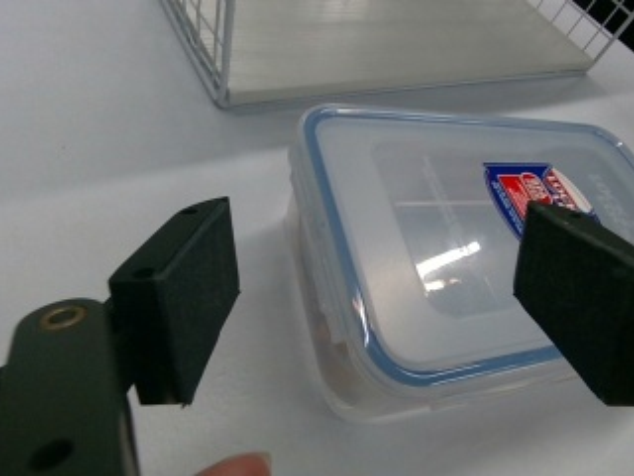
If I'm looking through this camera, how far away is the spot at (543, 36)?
Approx. 42.4 cm.

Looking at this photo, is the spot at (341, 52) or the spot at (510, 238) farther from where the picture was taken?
The spot at (341, 52).

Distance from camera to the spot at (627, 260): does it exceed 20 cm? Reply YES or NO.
NO.

